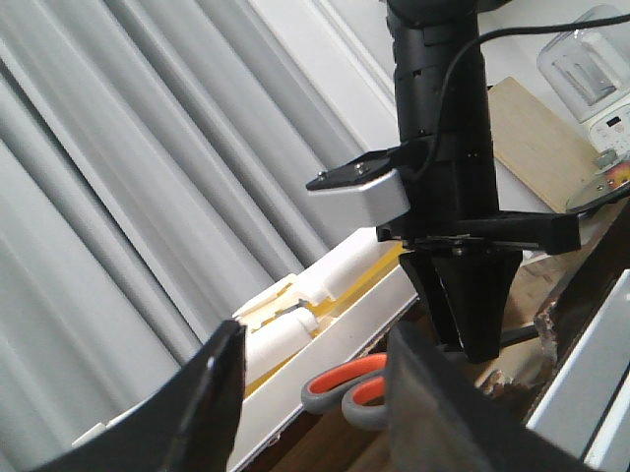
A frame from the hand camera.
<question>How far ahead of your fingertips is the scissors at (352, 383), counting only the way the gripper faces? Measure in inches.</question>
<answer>5.0 inches</answer>
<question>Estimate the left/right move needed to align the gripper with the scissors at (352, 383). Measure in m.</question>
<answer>0.023 metres right</answer>
